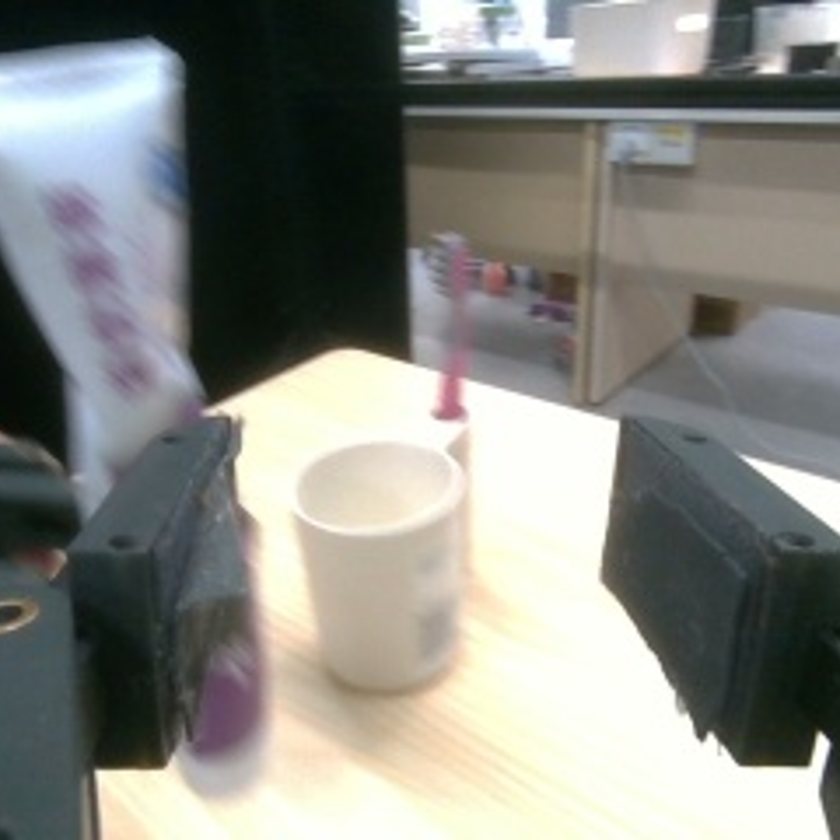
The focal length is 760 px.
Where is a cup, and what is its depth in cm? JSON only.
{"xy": [379, 488], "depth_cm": 37.5}
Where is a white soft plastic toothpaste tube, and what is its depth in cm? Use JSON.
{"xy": [54, 117], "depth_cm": 13.2}
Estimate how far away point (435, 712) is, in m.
0.34
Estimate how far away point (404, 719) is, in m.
0.34
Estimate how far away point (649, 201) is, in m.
1.59
